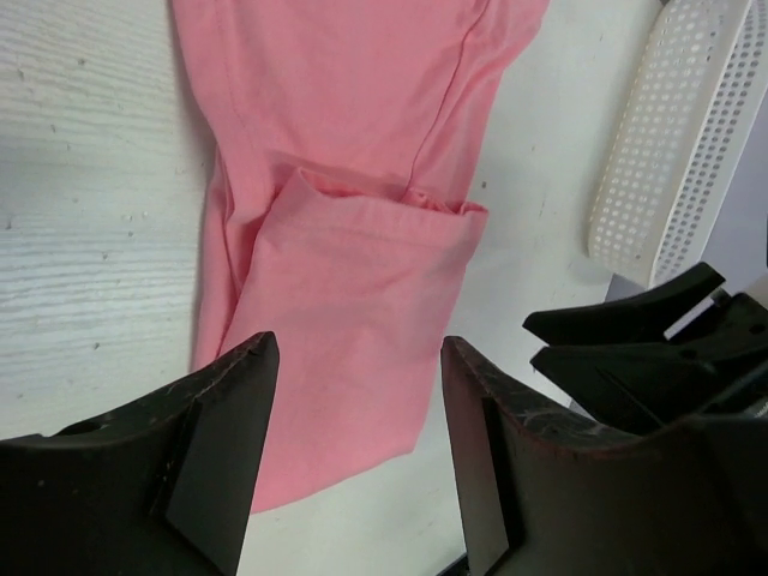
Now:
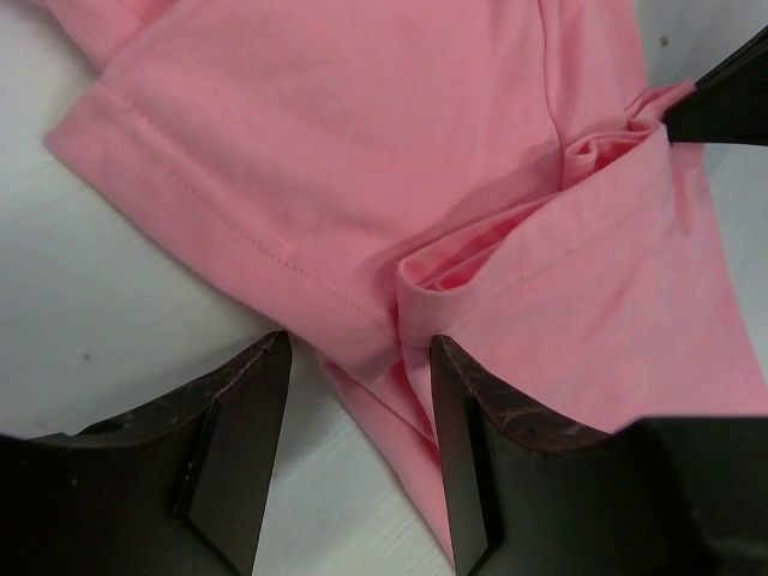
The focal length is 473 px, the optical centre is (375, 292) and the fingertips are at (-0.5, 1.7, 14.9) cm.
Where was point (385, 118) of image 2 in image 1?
[338, 90]
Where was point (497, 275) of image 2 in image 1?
[342, 213]
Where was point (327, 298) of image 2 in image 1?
[248, 152]
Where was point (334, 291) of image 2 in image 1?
[254, 151]
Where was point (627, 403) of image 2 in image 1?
[353, 355]
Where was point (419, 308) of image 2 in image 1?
[296, 195]
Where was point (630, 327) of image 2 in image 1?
[379, 313]
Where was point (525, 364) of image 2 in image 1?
[318, 281]
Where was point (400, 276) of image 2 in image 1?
[296, 172]
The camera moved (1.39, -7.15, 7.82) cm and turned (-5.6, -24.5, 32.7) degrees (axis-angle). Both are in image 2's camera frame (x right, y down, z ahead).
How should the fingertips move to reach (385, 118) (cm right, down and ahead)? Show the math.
Same point in image 1: (338, 90)
Lens distortion: small
Without the rotation = (338, 90) rotated by (5.6, 24.5, -32.7) degrees = (412, 31)
Shift in y = 31 - 118 = -87 px
Pixels from centre = 31 - 292 = -261 px
Depth = (focal length · move down - pixels from centre · move ahead) / shift = (473 · (-7.15) - (-261) · 7.82) / (-87) = (-3381.95 - (-2041.02)) / (-87) = -1340.93 / (-87) = 15.4 cm
Right of the camera = (x - centre x) · depth / focal length = (385 - 375) · 15.4 / 473 = 0.3 cm
Down from the camera = (y - centre y) · depth / focal length = (118 - 292) · 15.4 / 473 = -5.7 cm
From the fingertips = (right, down, depth) - fingertips = (0.3, -5.7, 15.4) - (-0.5, 1.7, 14.9) = (0.8, -7.4, 0.5) cm
Would closing now pinch that exact spot? no
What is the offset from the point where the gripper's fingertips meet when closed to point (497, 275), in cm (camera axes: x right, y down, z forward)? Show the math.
Same point in image 1: (342, 213)
Lens distortion: small
Without the rotation = (342, 213) rotated by (5.6, 24.5, -32.7) degrees = (486, 136)
Shift in y = 136 - 275 = -139 px
Pixels from centre = 136 - 292 = -156 px
Depth = (focal length · move down - pixels from centre · move ahead) / shift = (473 · (-7.15) - (-156) · 7.82) / (-139) = (-3381.95 - (-1219.92)) / (-139) = -2162.03 / (-139) = 15.6 cm
Right of the camera = (x - centre x) · depth / focal length = (497 - 375) · 15.6 / 473 = 4.0 cm
Down from the camera = (y - centre y) · depth / focal length = (275 - 292) · 15.6 / 473 = -0.6 cm
From the fingertips = (right, down, depth) - fingertips = (4.0, -0.6, 15.6) - (-0.5, 1.7, 14.9) = (4.5, -2.3, 0.7) cm
Would closing now pinch that exact spot? no
